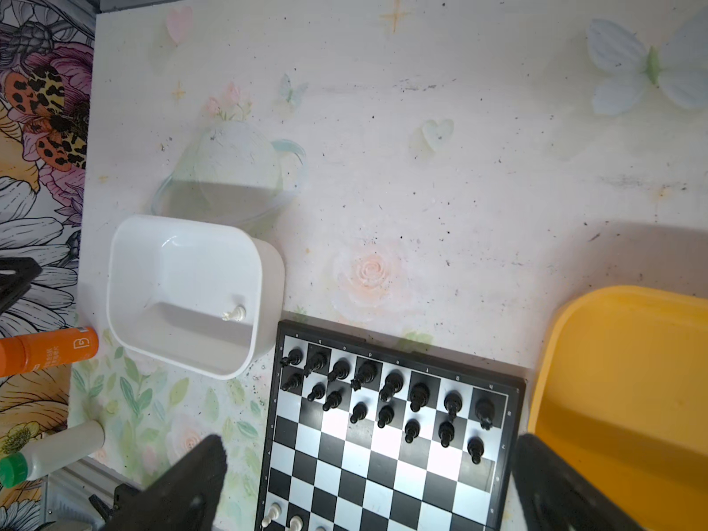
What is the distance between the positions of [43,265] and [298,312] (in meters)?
0.513

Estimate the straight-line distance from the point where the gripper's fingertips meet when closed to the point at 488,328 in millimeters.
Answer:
248

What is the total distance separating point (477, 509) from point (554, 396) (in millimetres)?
132

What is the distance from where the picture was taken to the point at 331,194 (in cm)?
36.9

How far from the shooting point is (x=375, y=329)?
34.4 cm

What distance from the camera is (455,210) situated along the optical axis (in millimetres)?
315

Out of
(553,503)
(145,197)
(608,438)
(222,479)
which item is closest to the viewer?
(553,503)

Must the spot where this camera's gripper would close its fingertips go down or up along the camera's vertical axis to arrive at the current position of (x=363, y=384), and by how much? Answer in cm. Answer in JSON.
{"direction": "down", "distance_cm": 7.1}

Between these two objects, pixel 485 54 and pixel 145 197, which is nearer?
pixel 485 54

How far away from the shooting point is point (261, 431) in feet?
1.313

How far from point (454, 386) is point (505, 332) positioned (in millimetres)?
73

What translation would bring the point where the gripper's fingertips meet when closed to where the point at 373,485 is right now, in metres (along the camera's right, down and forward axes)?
(0.018, 0.177, 0.232)

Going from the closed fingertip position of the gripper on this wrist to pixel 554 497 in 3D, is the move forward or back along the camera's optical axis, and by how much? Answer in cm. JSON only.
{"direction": "back", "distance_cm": 2.4}

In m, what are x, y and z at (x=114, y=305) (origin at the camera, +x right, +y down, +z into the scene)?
(-0.324, 0.052, 0.420)

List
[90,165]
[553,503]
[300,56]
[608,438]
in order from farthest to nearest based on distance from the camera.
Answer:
[90,165]
[300,56]
[608,438]
[553,503]

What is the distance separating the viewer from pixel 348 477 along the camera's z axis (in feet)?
1.099

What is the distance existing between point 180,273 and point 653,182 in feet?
1.850

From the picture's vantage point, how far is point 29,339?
0.458 meters

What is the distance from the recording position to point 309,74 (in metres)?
0.385

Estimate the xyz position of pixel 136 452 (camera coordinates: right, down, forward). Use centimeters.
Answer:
(-35.3, 28.5, 49.1)

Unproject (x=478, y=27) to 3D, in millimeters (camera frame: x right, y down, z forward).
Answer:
(129, -229, 312)

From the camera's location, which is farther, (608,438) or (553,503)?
(608,438)

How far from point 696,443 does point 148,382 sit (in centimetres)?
66.7

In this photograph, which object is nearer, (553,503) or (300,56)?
(553,503)

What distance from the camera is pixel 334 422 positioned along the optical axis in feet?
1.124

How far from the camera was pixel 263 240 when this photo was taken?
0.405 metres

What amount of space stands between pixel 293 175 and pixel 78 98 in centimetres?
49.5
